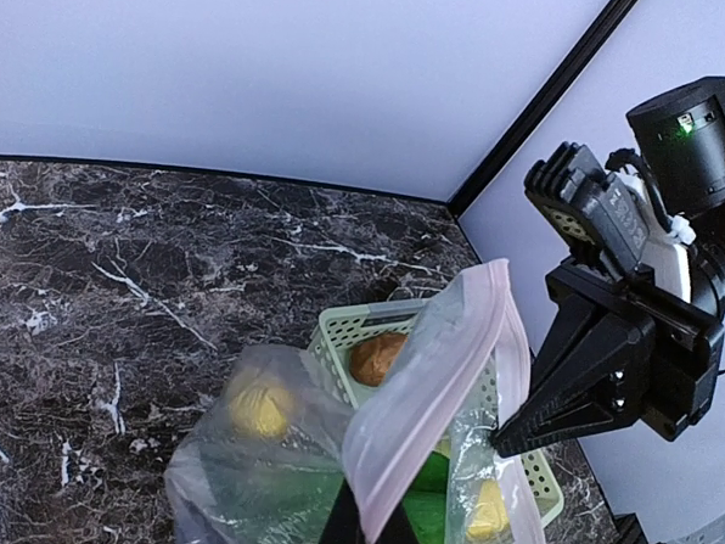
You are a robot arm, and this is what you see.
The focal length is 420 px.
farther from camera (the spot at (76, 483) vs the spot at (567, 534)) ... spot at (567, 534)
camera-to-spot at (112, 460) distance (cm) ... 28.9
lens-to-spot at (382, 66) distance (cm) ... 56.1
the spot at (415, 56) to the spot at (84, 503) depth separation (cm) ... 31.1
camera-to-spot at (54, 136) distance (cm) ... 43.6
